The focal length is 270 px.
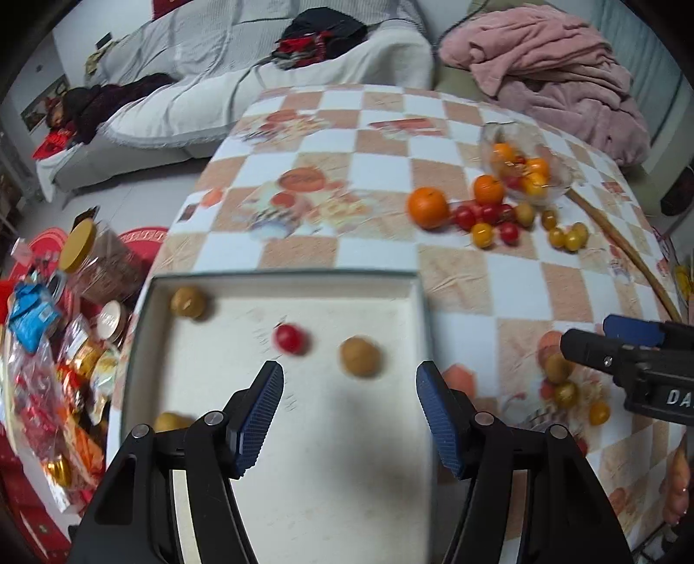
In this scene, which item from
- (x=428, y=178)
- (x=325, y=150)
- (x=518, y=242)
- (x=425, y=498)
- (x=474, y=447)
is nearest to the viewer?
(x=474, y=447)

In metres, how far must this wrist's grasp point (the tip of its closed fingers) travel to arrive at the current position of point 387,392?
0.055

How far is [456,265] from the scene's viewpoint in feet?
0.704

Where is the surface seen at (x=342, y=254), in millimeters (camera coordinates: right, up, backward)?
(-6, 35, -221)

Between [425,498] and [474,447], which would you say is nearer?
[474,447]

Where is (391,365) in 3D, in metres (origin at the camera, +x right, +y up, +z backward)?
(0.029, -0.048, -0.177)

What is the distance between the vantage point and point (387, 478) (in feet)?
0.468

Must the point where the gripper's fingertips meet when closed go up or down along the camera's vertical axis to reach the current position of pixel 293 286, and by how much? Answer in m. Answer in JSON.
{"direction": "up", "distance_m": 0.041}

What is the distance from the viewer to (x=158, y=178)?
3.694ft

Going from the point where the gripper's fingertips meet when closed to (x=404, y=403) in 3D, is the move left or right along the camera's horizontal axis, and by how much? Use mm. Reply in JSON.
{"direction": "right", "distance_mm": 37}

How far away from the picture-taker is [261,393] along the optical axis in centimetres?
9.0

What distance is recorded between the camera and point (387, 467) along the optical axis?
146 millimetres

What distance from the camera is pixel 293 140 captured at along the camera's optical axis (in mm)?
298

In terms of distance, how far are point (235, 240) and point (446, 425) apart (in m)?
0.227

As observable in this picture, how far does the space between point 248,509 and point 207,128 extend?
3.575 ft

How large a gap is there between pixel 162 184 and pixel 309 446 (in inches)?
60.84

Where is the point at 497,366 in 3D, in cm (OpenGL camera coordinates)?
(11.2, -5.3, -17.6)

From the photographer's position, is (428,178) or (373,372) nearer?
(373,372)

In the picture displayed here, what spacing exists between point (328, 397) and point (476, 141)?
1.212 feet

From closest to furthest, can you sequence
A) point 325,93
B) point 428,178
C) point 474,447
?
point 474,447
point 428,178
point 325,93

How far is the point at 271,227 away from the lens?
0.235 meters

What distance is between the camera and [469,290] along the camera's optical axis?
0.669 feet

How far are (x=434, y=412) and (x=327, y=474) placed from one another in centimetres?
10.1

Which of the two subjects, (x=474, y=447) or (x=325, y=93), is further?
(x=325, y=93)

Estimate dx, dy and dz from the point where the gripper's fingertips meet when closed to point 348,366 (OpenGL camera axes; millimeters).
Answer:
(-1, -8, -27)

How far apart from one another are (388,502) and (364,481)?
2.3 centimetres

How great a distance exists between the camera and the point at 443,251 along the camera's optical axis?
0.221 meters
